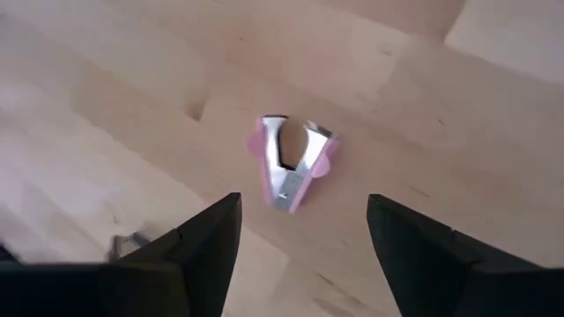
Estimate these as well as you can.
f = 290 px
For the fingertips to be even with the pink staple remover @ (286,180), the arm must advance 4.8 centimetres.
I need to move sideways to line up with the pink staple remover @ (286,180), and the move is 0.7 centimetres left.
